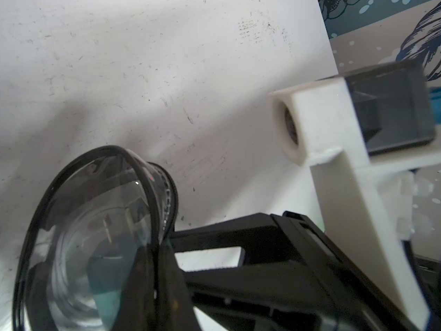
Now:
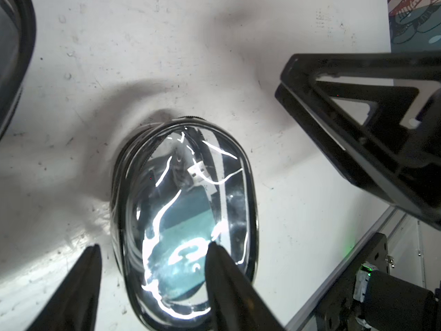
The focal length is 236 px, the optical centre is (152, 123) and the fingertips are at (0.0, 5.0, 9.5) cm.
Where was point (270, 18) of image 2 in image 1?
[188, 49]
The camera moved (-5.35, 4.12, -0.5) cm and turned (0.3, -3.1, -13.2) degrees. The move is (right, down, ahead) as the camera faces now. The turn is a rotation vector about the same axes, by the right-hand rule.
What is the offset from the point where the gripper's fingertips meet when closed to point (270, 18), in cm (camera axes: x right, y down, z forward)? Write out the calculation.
Same point in image 1: (188, 49)
Lens distortion: small
Corrected for the turn = (188, 49) rotated by (-0.3, 3.1, 13.2) degrees = (217, 61)
Disparity in x = 217 − 270 = -53 px
Pixels from centre = 217 − 152 = 65 px
Depth = (focal length × move right − pixels from centre × move ahead) / disparity = (236 × (-5.35) − 65 × (-0.5)) / (-53) = (-1262.6 − (-32.5)) / (-53) = -1230.1 / (-53) = 23.2 cm
Right of the camera ≈ 11.6 cm
Down from the camera ≈ -9.7 cm
Offset = (right, down, depth) − fingertips = (11.6, -9.7, 23.2) − (0.0, 5.0, 9.5) = (11.6, -14.7, 13.7) cm
Would closing now pinch that exact spot? no
